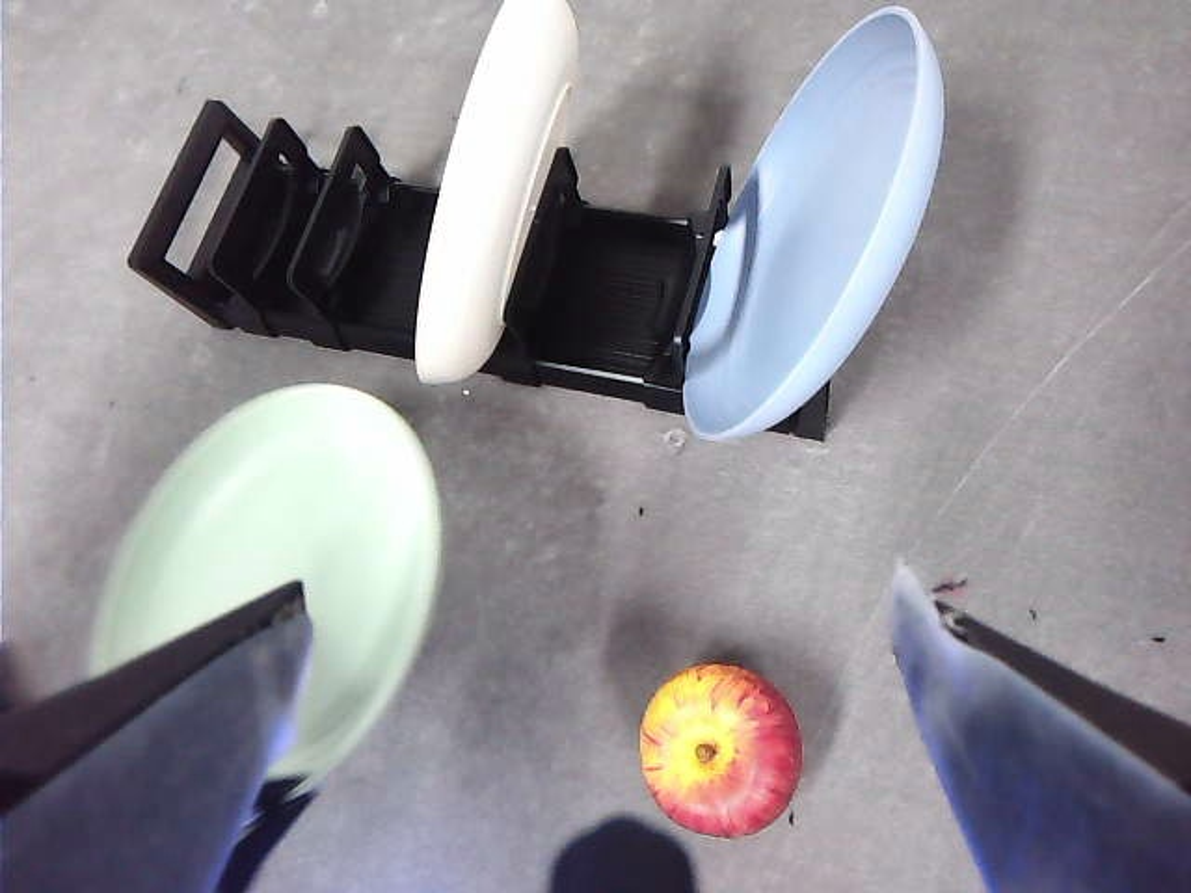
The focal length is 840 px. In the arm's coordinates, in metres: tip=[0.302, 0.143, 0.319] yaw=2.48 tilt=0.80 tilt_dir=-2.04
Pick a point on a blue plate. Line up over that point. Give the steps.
Blue plate: at (821, 231)
Where the gripper would land: (723, 743)
Error right in the image ≈ 0.062 m
Error up in the image ≈ 0.225 m
Image right, in the arm's axes = (cos(yaw), sin(yaw)) = (cos(2.48), sin(2.48)) = (-0.789, 0.614)
Image up, in the arm's axes = (-sin(yaw), cos(yaw)) = (-0.614, -0.789)
Move = error right × image right + error up × image up = 0.062 × (-0.789, 0.614) + 0.225 × (-0.614, -0.789) = (-0.187, -0.139) m
Target = tip + move = (0.302, 0.143) + (-0.187, -0.139) = (0.115, 0.004) m
Distance to move = √((-0.187)² + (-0.139)²) = 0.233 m
Lined up before moving (within 0.02 m)? 0.233 ≥ 0.02, so no
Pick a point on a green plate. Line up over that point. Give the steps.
Green plate: at (307, 484)
Where the gripper would land: (723, 743)
Error right in the image ≈ -0.215 m
Error up in the image ≈ 0.129 m
Image right, in the arm's axes = (cos(yaw), sin(yaw)) = (cos(2.48), sin(2.48)) = (-0.789, 0.614)
Image up, in the arm's axes = (-sin(yaw), cos(yaw)) = (-0.614, -0.789)
Move = error right × image right + error up × image up = -0.215 × (-0.789, 0.614) + 0.129 × (-0.614, -0.789) = (0.090, -0.234) m
Target = tip + move = (0.302, 0.143) + (0.090, -0.234) = (0.392, -0.091) m
Distance to move = √(0.090² + (-0.234)²) = 0.251 m
Lined up before moving (within 0.02 m)? 0.251 ≥ 0.02, so no
